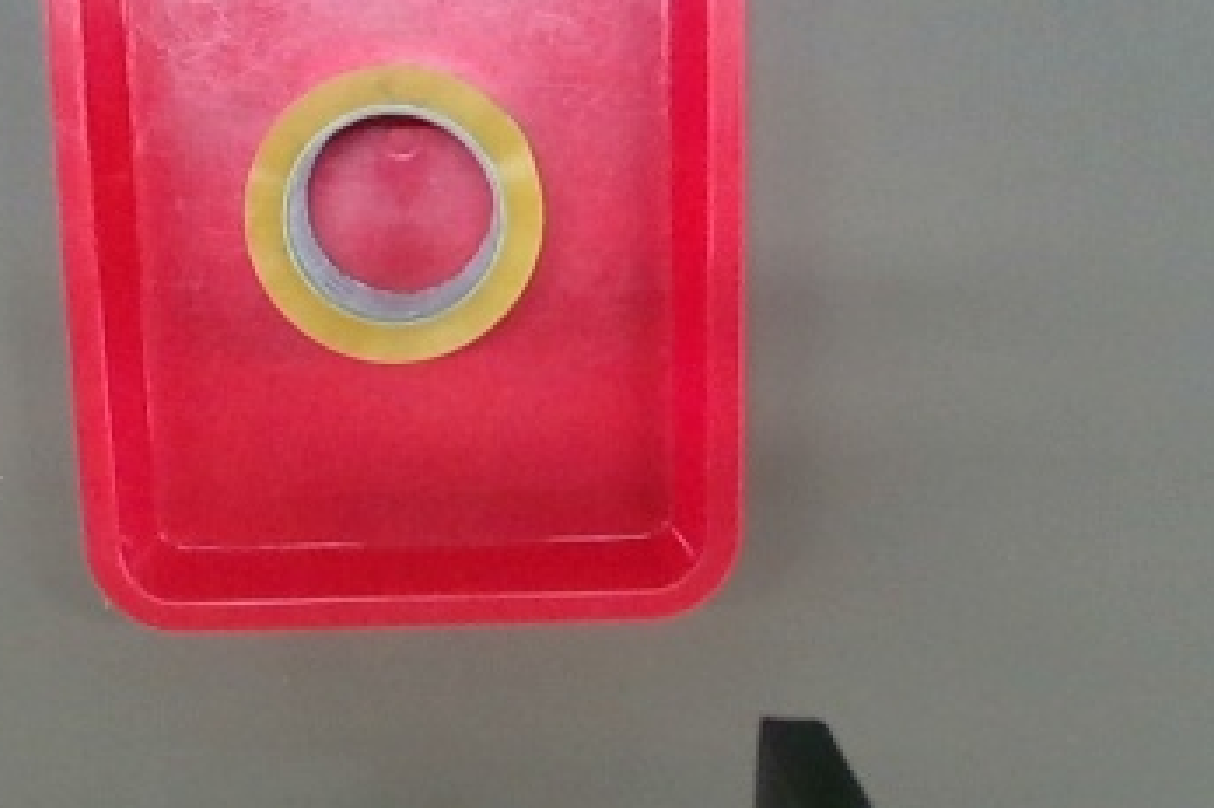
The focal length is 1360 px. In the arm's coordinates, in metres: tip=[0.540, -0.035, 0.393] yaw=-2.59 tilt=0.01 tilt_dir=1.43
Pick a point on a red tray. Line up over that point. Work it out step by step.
Red tray: at (400, 33)
Going straight down, the gripper lands at: (432, 285)
Offset right in the picture ≈ -0.011 m
Offset up in the picture ≈ 0.101 m
Picture right, in the arm's axes = (cos(yaw), sin(yaw)) = (cos(-2.59), sin(-2.59)) = (-0.852, -0.524)
Picture up, in the arm's axes = (-sin(yaw), cos(yaw)) = (0.524, -0.852)
Move = offset right · picture right + offset up · picture up = -0.011 · (-0.852, -0.524) + 0.101 · (0.524, -0.852) = (0.062, -0.080) m
Target = tip + move = (0.540, -0.035) + (0.062, -0.080) = (0.602, -0.115) m
Distance to move = √(0.062² + (-0.080)²) = 0.101 m
Already lined up (within 0.02 m)? 0.101 ≥ 0.02, so no
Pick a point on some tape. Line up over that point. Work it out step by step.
Tape: at (376, 323)
Going straight down, the gripper lands at: (432, 285)
Offset right in the picture ≈ -0.021 m
Offset up in the picture ≈ -0.009 m
Picture right, in the arm's axes = (cos(yaw), sin(yaw)) = (cos(-2.59), sin(-2.59)) = (-0.852, -0.524)
Picture up, in the arm's axes = (-sin(yaw), cos(yaw)) = (0.524, -0.852)
Move = offset right · picture right + offset up · picture up = -0.021 · (-0.852, -0.524) + (-0.009) · (0.524, -0.852) = (0.013, 0.019) m
Target = tip + move = (0.540, -0.035) + (0.013, 0.019) = (0.553, -0.016) m
Distance to move = √(0.013² + 0.019²) = 0.023 m
Already lined up (within 0.02 m)? 0.023 ≥ 0.02, so no
